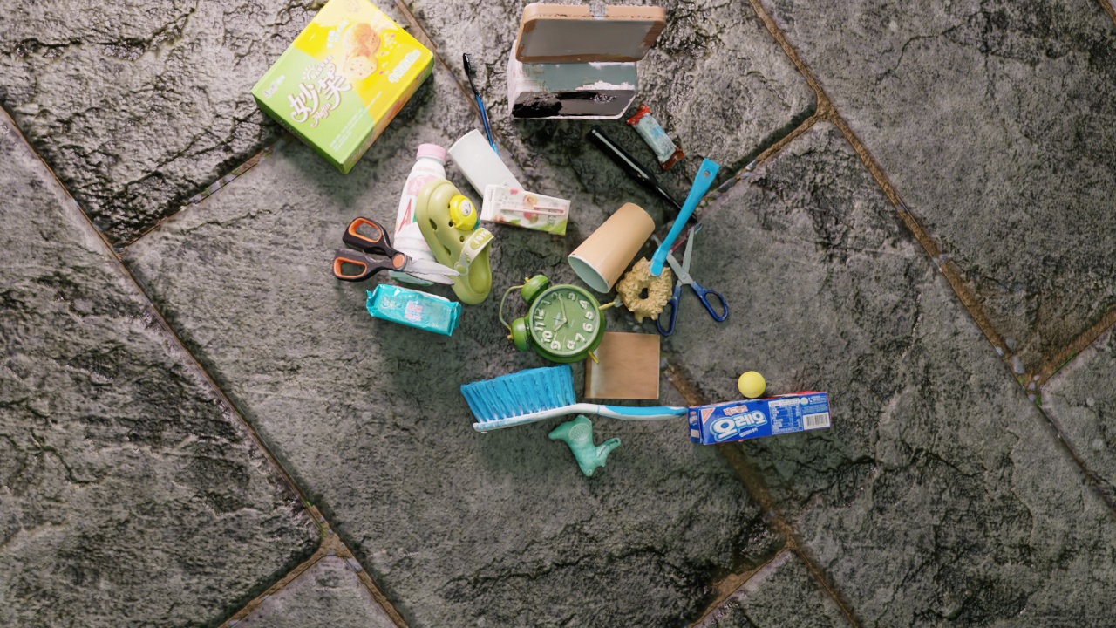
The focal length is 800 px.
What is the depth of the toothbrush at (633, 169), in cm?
121.0
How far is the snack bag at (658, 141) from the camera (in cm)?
121.4
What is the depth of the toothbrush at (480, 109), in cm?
118.1
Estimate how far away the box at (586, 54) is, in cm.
108.1
